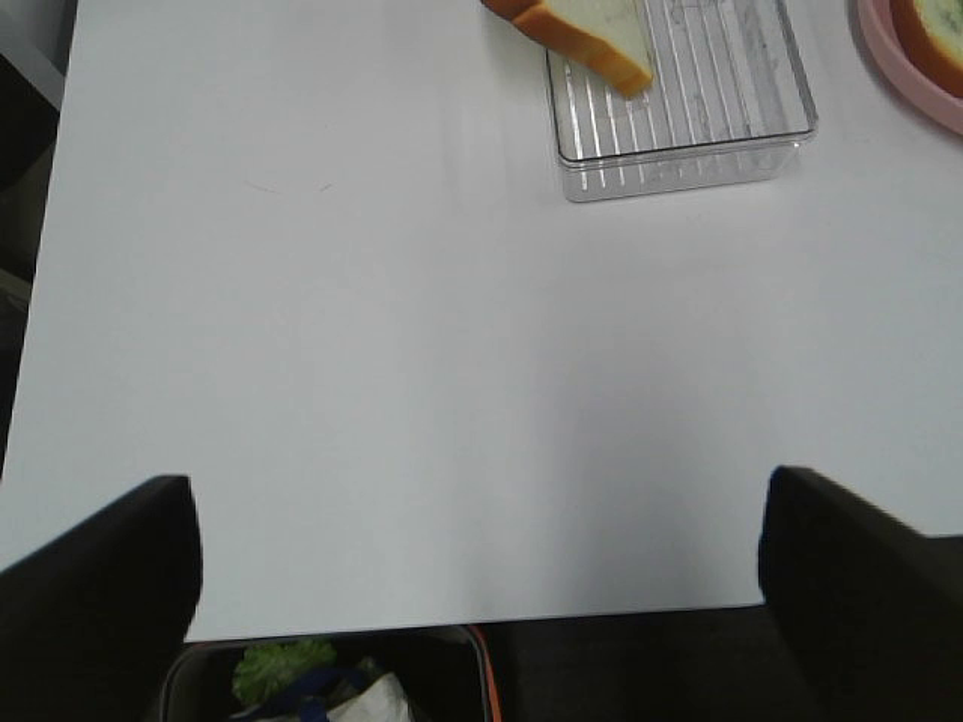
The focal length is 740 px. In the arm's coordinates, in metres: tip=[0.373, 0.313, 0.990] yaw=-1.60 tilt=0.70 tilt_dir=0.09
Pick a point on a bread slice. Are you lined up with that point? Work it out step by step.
Bread slice: at (599, 33)
Spot straight below the gripper: (516, 561)
Gap right in the picture ≈ 0.047 m
Gap up in the picture ≈ 0.271 m
Picture right, in the arm's axes = (cos(yaw), sin(yaw)) = (cos(-1.60), sin(-1.60)) = (-0.029, -1.000)
Picture up, in the arm's axes = (-sin(yaw), cos(yaw)) = (1.000, -0.029)
Move = gap right * picture right + gap up * picture up = 0.047 * (-0.029, -1.000) + 0.271 * (1.000, -0.029) = (0.270, -0.055) m
Goal = tip + move = (0.373, 0.313) + (0.270, -0.055) = (0.643, 0.258) m
Length of the move = sqrt(0.270^2 + (-0.055)^2) = 0.276 m
Lined up (within 0.02 m)? 0.276 >= 0.02, so no
